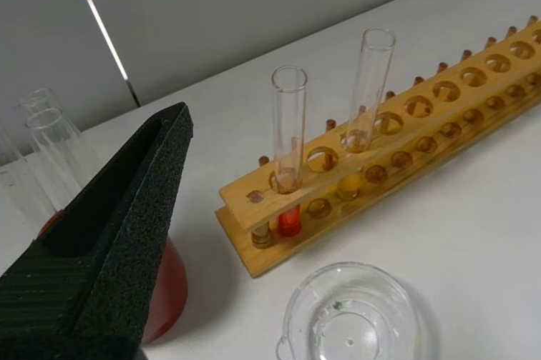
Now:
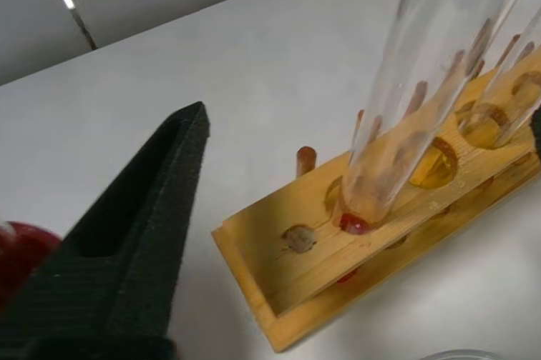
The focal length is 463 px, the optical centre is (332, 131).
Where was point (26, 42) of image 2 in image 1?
[99, 103]
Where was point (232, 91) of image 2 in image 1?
[228, 129]
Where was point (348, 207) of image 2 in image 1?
[277, 181]
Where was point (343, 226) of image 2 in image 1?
[277, 191]
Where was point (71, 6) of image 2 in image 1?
[126, 78]
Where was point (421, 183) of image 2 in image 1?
[319, 170]
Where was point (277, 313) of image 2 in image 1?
[243, 228]
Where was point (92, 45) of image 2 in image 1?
[138, 104]
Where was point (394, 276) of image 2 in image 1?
[324, 236]
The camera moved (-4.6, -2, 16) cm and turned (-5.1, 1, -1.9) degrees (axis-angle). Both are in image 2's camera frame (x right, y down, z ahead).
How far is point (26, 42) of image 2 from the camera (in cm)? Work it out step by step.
In image 1: (99, 103)
Lens distortion: small
Without the rotation = (99, 103) rotated by (5.1, -1, 1.9) degrees = (88, 53)
Shift in x = 88 − 26 = 62 px
Pixels from centre = 88 − 332 = -244 px
Depth = (focal length × move right − pixels from centre × move ahead) ÷ shift = (463 × (-4.6) − (-244) × 16) ÷ 62 = (-2129.8 − (-3904)) ÷ 62 = 1774.2 ÷ 62 = 28.6 cm
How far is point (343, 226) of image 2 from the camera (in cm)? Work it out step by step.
In image 1: (277, 191)
Lens distortion: small
Without the rotation = (277, 191) rotated by (5.1, -1, 1.9) degrees = (268, 148)
Shift in y = 148 − 226 = -78 px
Pixels from centre = 148 − 131 = 17 px
Depth = (focal length × move down − pixels from centre × move ahead) ÷ shift = (463 × (-2) − 17 × 16) ÷ (-78) = (-926 − 272) ÷ (-78) = -1198 ÷ (-78) = 15.4 cm
